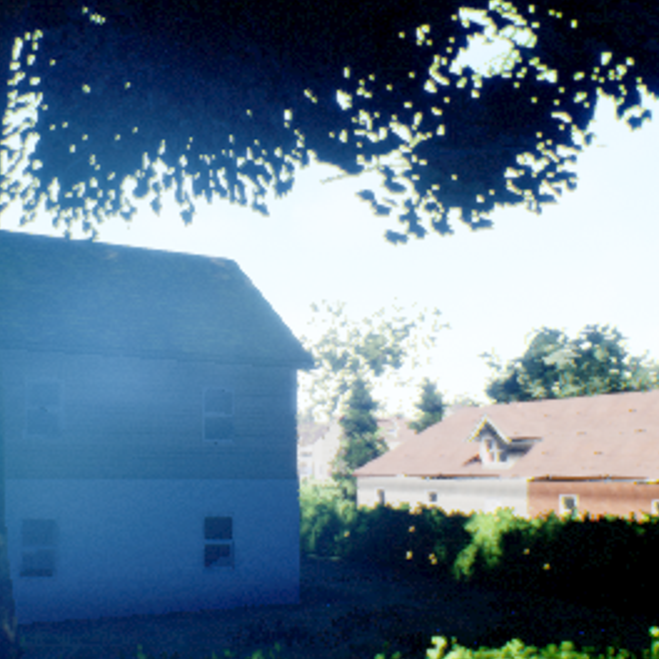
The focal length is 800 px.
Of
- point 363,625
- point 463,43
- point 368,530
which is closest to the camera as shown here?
point 463,43

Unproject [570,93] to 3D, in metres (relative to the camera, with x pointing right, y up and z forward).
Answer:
(3.64, 3.69, 13.24)

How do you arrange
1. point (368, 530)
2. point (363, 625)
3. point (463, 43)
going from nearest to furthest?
point (463, 43)
point (363, 625)
point (368, 530)

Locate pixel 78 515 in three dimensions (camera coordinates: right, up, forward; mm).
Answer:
(-6494, -4785, 19786)

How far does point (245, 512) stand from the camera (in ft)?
73.7

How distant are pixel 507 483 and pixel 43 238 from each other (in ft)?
97.2

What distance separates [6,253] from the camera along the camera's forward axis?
2334cm

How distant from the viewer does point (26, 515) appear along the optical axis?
750 inches

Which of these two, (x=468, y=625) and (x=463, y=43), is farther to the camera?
(x=468, y=625)

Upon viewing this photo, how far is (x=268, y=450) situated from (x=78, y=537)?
604 centimetres

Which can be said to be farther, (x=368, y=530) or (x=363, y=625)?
(x=368, y=530)

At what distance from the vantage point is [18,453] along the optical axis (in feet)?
62.9

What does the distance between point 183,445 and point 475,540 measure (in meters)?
11.8

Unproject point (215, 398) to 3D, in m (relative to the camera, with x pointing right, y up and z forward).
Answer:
(-4.16, -2.44, 28.18)

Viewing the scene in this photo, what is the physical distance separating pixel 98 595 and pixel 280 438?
682 cm

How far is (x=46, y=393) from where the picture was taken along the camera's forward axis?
1159 inches

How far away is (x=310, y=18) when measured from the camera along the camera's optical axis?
382 inches

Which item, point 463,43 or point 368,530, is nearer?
point 463,43

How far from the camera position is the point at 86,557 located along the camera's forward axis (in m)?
19.7

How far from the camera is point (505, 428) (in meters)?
45.8

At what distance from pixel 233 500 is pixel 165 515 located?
2076 mm

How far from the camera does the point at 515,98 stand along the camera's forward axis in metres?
13.1

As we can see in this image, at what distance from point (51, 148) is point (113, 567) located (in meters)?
11.4
